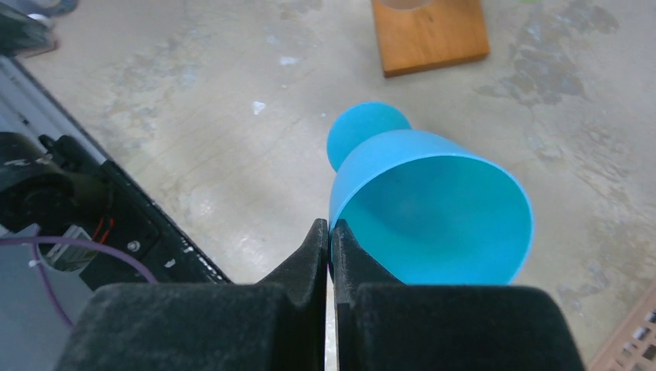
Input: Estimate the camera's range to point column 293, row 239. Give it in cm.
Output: About 40.1cm from the camera.
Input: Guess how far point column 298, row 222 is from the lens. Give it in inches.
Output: It's 15.8in away.
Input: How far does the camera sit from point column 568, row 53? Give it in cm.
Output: Roughly 38.1cm from the viewpoint.
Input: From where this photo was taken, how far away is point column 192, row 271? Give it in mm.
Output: About 409mm.
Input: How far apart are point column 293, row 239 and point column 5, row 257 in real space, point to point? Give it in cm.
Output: ~39.4cm
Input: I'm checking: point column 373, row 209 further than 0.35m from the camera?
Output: No.
